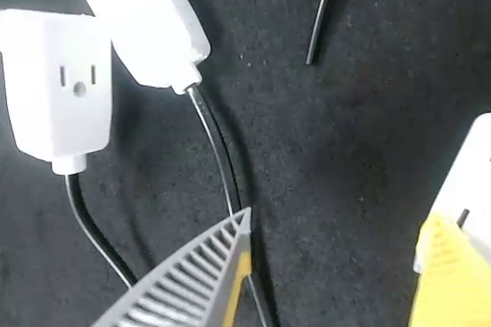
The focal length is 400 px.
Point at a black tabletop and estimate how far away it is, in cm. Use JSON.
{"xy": [374, 83], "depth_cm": 14.0}
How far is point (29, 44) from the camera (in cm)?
15.2
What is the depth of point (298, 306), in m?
0.159
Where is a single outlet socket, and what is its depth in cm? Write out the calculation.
Location: (58, 83)
Endpoints: (56, 13), (56, 160)
Span in pixels = 160 - 13 = 147 px
Physical span: about 5.6 cm
Distance = focal length * physical span / span in pixels = 400 * 5.6 / 147 = 15.2 cm
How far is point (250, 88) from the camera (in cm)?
15.3
